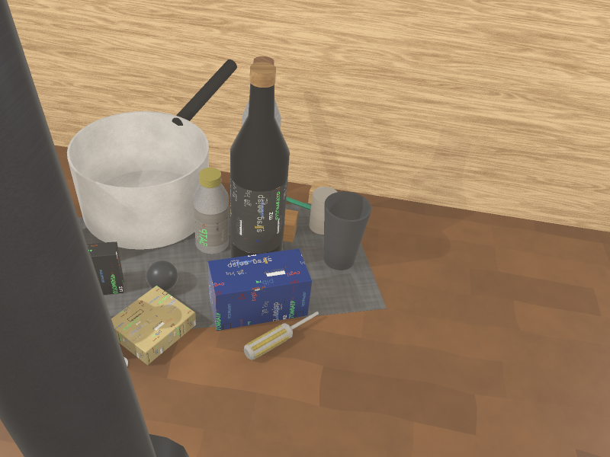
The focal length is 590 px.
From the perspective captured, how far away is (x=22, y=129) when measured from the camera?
0.221 metres

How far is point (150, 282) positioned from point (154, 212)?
103 mm

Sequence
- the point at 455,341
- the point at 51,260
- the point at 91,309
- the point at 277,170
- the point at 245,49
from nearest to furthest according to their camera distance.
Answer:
the point at 51,260 < the point at 91,309 < the point at 277,170 < the point at 455,341 < the point at 245,49

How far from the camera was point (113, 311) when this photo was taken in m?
0.777

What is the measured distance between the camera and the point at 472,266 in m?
0.898

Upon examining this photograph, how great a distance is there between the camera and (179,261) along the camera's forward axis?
85.5 centimetres

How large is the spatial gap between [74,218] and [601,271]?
2.813 feet

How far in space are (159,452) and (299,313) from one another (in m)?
0.332

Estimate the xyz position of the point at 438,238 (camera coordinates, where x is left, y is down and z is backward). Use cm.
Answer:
(-21.3, 1.5, -94.0)

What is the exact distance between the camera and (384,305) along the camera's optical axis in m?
0.823

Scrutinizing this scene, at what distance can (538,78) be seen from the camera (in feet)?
3.815

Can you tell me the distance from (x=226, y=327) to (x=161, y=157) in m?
0.360

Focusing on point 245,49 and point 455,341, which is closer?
point 455,341

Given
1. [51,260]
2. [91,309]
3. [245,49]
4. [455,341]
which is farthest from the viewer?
[245,49]

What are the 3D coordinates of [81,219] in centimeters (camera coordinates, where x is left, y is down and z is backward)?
(34.3, -1.3, -90.4)

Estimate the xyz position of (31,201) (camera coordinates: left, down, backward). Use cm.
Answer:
(10.8, -1.1, -23.4)

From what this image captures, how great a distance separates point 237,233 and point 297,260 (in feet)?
0.319

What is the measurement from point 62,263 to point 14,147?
63 millimetres

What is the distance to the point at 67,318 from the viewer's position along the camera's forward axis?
277 millimetres

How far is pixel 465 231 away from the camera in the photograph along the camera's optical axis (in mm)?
957

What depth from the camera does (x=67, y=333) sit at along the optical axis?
0.281 m

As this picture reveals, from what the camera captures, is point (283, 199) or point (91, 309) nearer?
point (91, 309)
